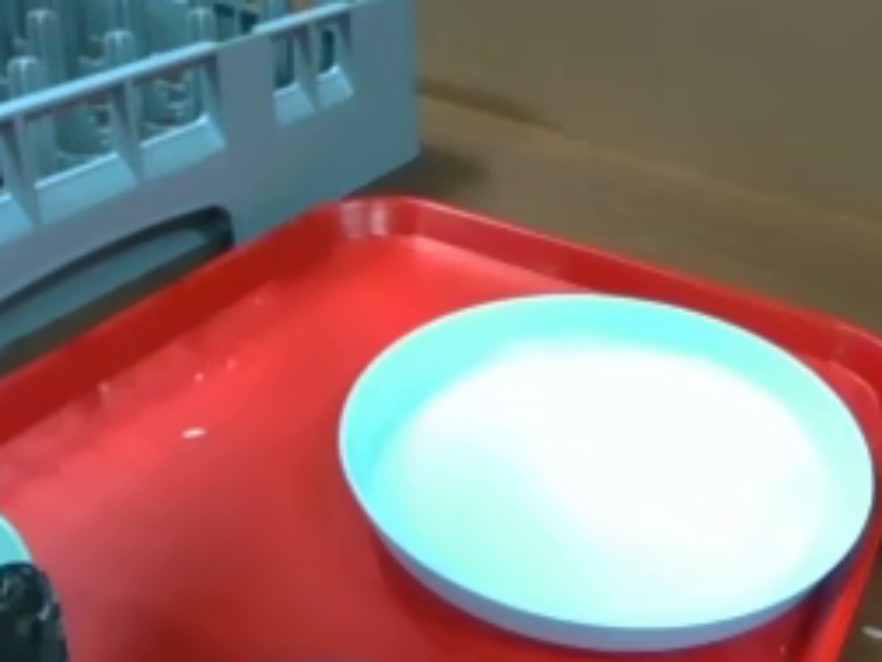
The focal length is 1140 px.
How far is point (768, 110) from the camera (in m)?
0.648
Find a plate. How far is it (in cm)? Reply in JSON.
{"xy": [607, 467], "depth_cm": 40.8}
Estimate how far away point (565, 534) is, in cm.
37.6
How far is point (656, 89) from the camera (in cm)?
67.8
